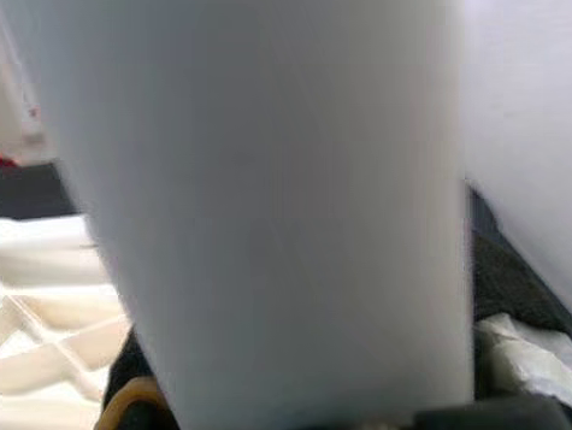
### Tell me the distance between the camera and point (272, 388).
approximately 0.066 metres

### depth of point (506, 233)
approximately 0.402 metres

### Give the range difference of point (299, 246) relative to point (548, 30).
approximately -0.285 metres

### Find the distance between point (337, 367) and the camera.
approximately 0.065 metres

